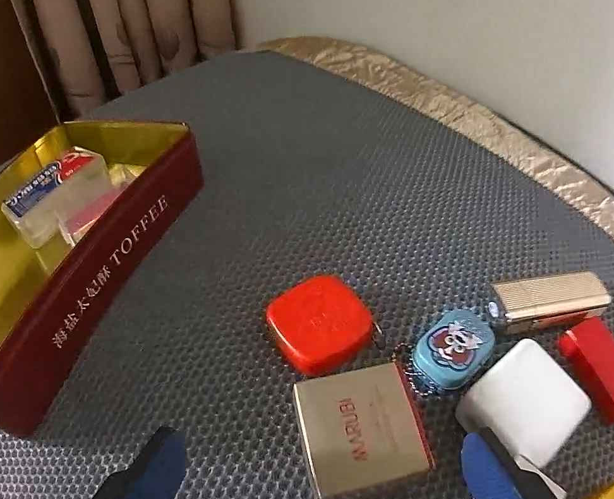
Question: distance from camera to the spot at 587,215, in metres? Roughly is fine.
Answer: That's 0.26 metres.

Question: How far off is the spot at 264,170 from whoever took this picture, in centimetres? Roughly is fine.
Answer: It's roughly 31 centimetres from the lens.

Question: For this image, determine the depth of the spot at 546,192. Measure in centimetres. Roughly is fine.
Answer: Maybe 28 centimetres.

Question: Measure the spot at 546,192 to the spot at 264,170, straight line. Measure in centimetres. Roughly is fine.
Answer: 23 centimetres or so.

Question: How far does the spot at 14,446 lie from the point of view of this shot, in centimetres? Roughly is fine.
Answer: About 16 centimetres.

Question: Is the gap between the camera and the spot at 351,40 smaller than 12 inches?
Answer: nope

